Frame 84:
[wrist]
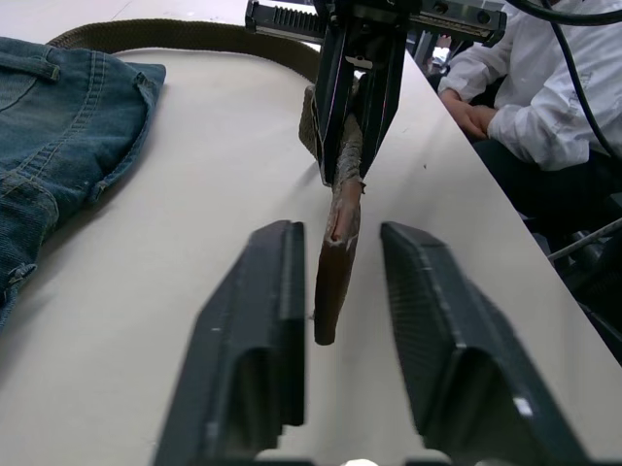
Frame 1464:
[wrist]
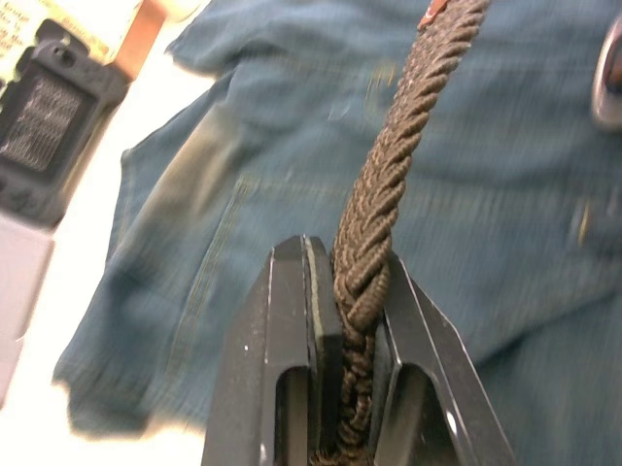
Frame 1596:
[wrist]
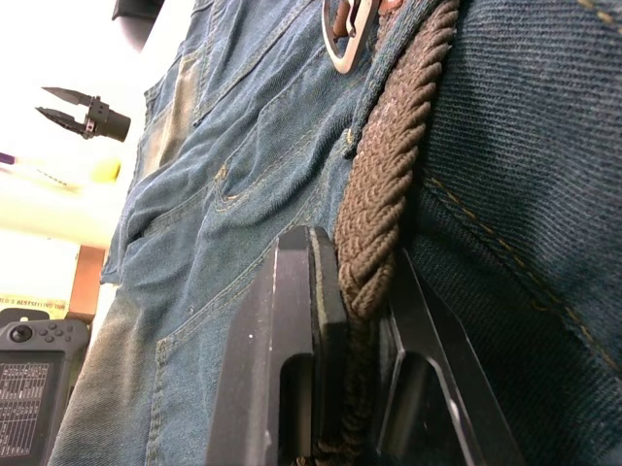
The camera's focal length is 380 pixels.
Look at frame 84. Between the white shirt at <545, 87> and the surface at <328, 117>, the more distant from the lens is the white shirt at <545, 87>.
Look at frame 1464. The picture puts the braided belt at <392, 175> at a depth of 70 mm.
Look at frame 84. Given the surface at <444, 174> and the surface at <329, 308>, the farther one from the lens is the surface at <444, 174>.
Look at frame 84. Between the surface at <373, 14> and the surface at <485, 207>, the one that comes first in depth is the surface at <373, 14>.
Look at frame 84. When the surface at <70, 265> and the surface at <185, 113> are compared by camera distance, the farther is the surface at <185, 113>.
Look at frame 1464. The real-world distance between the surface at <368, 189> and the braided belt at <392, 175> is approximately 6 mm.
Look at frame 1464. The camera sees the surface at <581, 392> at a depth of 123 mm.
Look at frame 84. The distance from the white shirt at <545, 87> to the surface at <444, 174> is 759 mm.
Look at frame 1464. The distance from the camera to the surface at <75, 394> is 229 mm.
